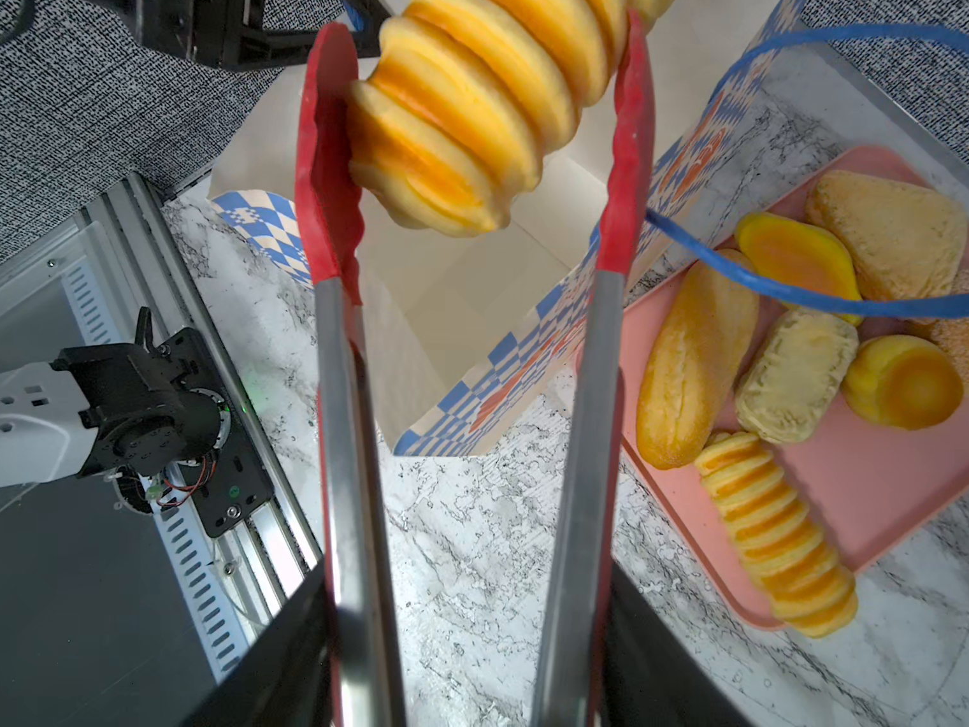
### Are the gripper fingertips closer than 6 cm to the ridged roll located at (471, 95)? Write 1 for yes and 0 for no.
0

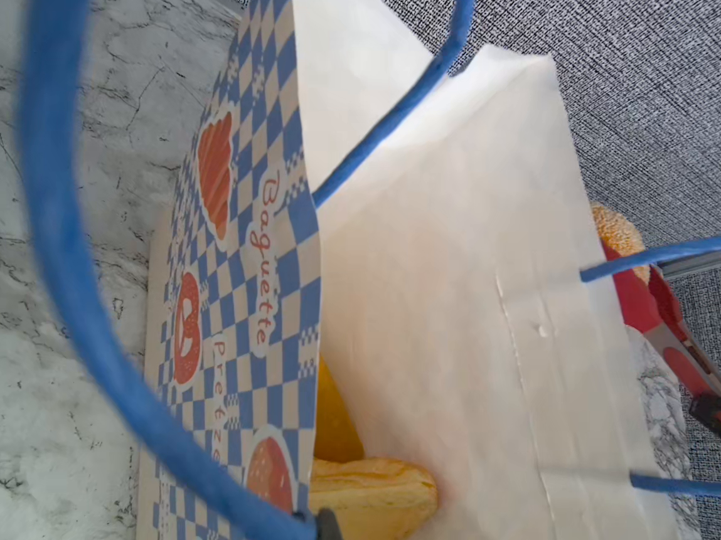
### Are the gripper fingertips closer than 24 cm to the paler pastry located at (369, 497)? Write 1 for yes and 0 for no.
1

